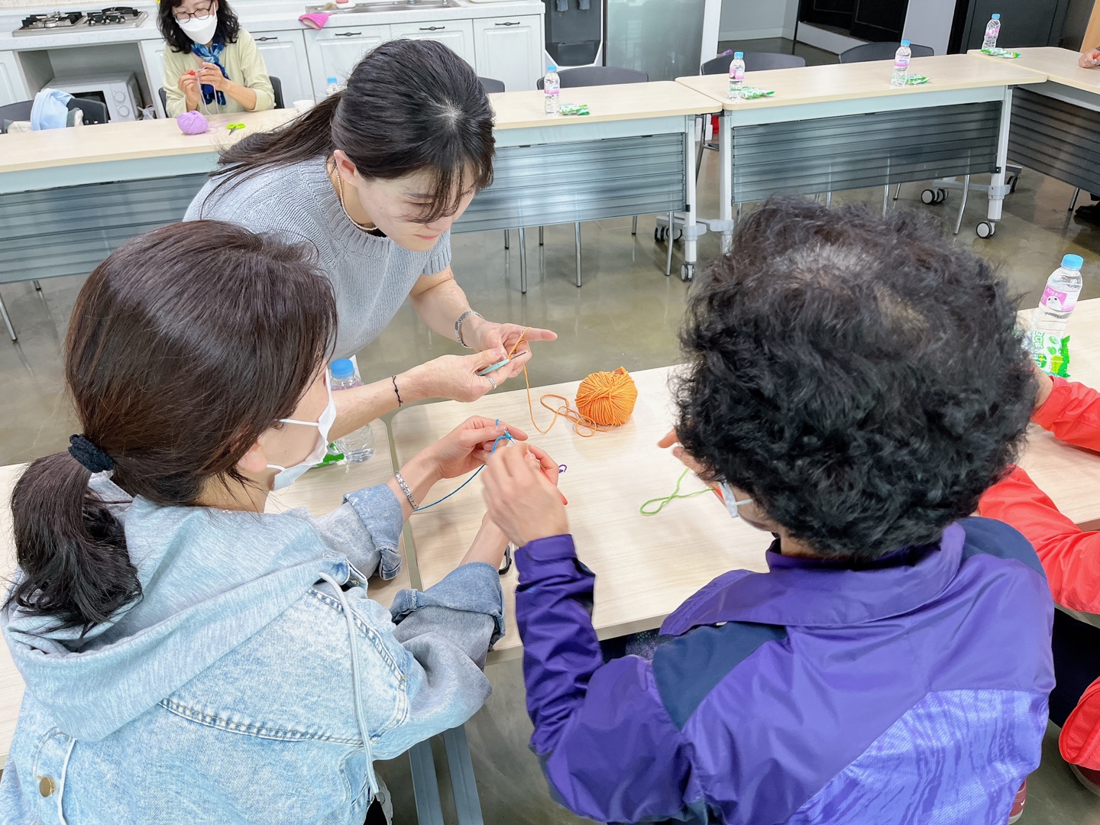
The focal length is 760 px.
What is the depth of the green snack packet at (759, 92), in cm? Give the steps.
Endpoints: (740, 92), (773, 95)
True span ≈ 15.1 cm
Apparent span = √((773 - 740)² + (95 - 92)²) = 33 px
Depth = focal length × true span / apparent span = 760 × 15.1 / 33 = 347.8 cm
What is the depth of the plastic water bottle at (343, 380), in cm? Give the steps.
Endpoints: (348, 358), (355, 462)
True span ≈ 20.5 cm
Apparent span = √((355 - 348)² + (462 - 358)²) = 104 px
Depth = focal length × true span / apparent span = 760 × 20.5 / 104 = 149.8 cm
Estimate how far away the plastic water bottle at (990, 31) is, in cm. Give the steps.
Endpoints: (996, 13), (987, 49)
True span ≈ 20.0 cm
Apparent span = √((996 - 987)² + (49 - 13)²) = 37 px
Depth = focal length × true span / apparent span = 760 × 20.0 / 37 = 410.8 cm
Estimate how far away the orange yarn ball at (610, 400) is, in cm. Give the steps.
Endpoints: (575, 396), (637, 395)
True span ≈ 12.2 cm
Apparent span = √((637 - 575)² + (396 - 395)²) = 62 px
Depth = focal length × true span / apparent span = 760 × 12.2 / 62 = 149.5 cm
